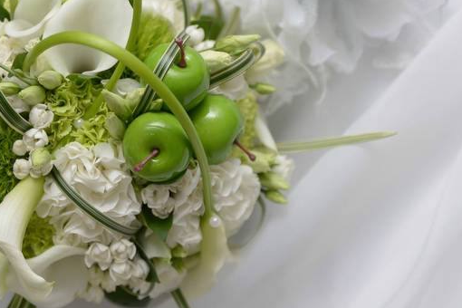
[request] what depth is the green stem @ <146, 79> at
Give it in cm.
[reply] Around 53.5 cm
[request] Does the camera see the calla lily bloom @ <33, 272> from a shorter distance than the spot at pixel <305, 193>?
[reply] Yep
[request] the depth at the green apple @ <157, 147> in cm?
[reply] Around 56.4 cm
